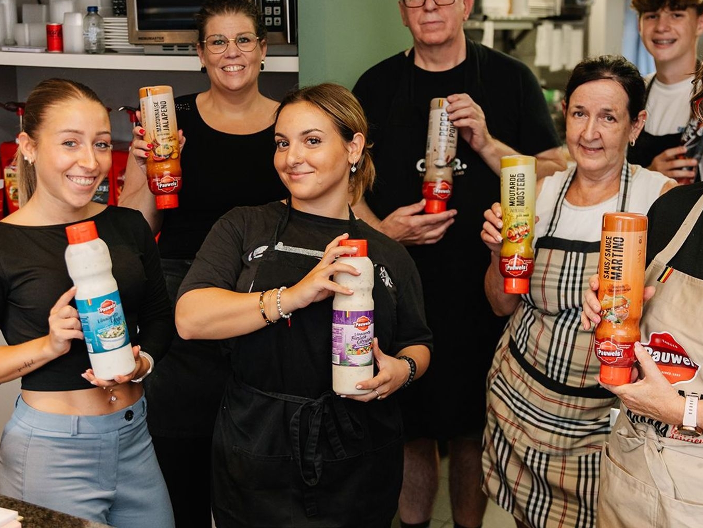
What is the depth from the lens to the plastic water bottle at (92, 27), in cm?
304.3
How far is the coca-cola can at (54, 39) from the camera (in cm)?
307.0
